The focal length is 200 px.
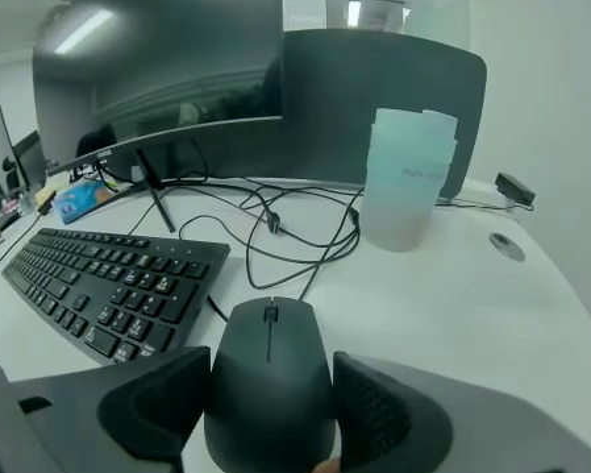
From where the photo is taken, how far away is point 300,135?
11.86 inches

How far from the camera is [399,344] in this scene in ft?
0.433

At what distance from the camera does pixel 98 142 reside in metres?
0.266

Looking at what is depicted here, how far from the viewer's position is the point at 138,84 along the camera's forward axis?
214 millimetres

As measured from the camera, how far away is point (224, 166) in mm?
352

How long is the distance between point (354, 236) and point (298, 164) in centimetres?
16.9

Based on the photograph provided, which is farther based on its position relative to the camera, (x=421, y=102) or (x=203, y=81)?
(x=421, y=102)

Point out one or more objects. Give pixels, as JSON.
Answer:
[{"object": "dark monitor screen", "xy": [171, 44]}, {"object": "matt black plastic mouse", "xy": [267, 360]}, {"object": "smooth white desk", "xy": [477, 310]}, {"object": "matt black plastic keyboard", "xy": [113, 283]}]

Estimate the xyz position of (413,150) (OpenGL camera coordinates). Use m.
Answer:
(0.100, 0.072, -0.153)

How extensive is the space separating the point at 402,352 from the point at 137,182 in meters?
0.527

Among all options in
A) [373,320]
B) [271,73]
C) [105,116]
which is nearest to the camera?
[373,320]

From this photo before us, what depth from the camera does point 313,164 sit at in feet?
1.082

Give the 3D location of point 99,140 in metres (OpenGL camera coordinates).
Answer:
(-0.374, 0.201, -0.263)

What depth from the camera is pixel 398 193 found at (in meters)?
0.178

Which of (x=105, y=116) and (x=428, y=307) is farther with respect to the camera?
(x=105, y=116)

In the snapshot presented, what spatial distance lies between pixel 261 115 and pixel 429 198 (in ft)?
0.676

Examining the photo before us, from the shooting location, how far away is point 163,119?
0.785 ft

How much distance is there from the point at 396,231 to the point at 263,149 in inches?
9.60
